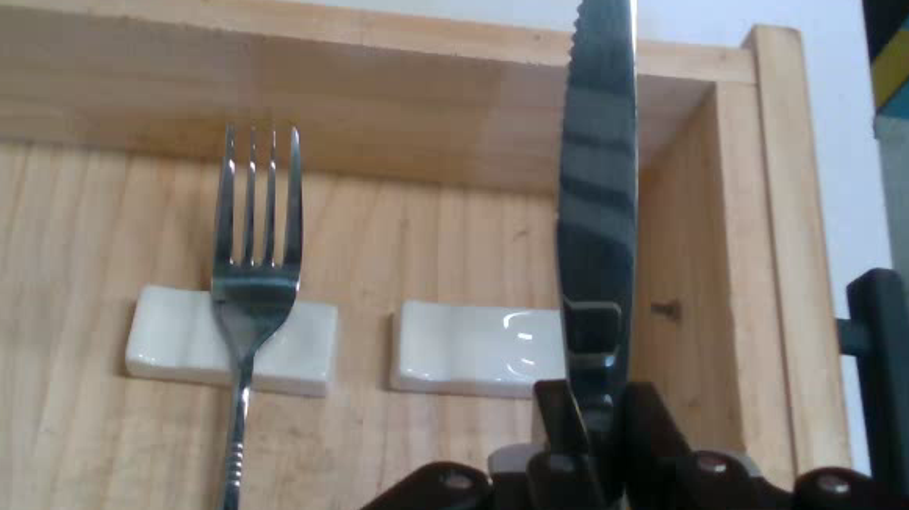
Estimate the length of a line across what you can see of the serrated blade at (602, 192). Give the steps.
Physical size ≈ 1.4 cm
Endpoints: (559, 192), (637, 192)
Apparent size = 637 − 559 = 78 px
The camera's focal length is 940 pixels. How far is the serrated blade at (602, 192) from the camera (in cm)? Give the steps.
Depth = focal length × physical size / apparent size = 940 × 1.4 / 78 = 16.9 cm
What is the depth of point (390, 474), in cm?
35.4
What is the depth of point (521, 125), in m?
0.367
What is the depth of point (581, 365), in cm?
17.9
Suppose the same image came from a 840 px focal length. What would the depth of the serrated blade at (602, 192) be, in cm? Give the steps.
Depth = focal length × physical size / apparent size = 840 × 1.4 / 78 = 15.1 cm
